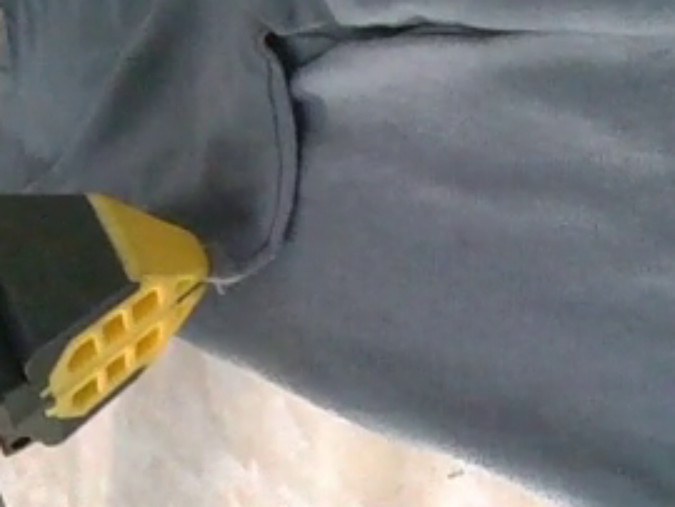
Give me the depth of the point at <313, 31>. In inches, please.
roughly 11.8 in

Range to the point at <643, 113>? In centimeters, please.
roughly 21.3 cm

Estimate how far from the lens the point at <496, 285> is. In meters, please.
roughly 0.256 m

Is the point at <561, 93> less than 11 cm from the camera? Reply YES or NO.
NO

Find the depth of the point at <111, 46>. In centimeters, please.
roughly 40.3 cm

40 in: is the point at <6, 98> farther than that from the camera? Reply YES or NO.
NO

